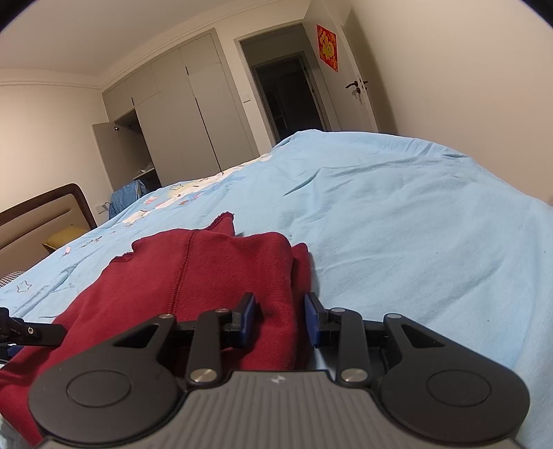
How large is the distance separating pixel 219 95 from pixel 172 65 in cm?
80.4

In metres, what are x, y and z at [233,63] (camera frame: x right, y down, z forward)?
(-0.516, -2.038, 2.444)

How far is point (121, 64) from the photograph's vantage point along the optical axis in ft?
7.802

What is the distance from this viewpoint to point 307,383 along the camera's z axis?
56mm

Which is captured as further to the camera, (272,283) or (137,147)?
(137,147)

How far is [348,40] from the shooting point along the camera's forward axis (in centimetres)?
219.3

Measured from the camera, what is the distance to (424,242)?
150mm

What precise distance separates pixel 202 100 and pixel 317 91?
6.657ft

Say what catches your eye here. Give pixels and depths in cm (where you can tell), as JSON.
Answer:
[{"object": "headboard", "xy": [45, 211]}, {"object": "dark doorway", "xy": [287, 93], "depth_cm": 386.5}, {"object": "bedsheet", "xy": [415, 214], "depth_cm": 18.1}]

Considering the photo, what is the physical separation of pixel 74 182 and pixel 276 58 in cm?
336.4

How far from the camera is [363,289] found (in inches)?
5.75

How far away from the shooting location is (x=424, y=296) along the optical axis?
11.6cm

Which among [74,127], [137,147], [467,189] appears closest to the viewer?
[467,189]

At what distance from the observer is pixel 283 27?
2261 millimetres

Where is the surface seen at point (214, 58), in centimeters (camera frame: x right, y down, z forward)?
(-74.4, -213.3, 240.9)

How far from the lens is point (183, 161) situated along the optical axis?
9.395 ft

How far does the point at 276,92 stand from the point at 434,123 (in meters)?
3.069

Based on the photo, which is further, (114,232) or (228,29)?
(228,29)
